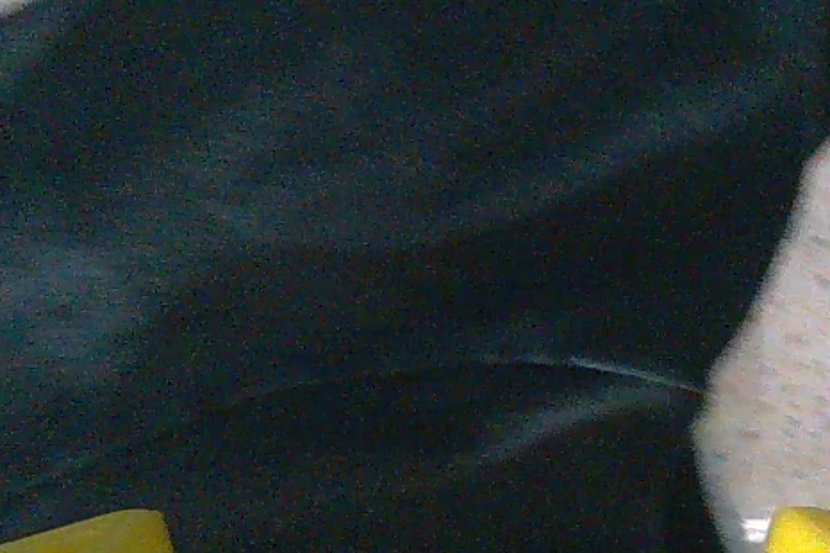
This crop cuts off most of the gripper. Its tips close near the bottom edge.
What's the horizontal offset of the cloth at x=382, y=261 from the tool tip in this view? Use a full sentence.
The sideways correction needed to align the end effector with the cloth at x=382, y=261 is 0.017 metres to the left.
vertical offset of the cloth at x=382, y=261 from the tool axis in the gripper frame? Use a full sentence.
According to the wrist camera, the cloth at x=382, y=261 sits relative to the claw's center line at 0.012 metres up.
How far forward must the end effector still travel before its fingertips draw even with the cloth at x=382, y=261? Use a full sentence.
For the fingertips to be even with the cloth at x=382, y=261, the arm must advance 0.064 metres.
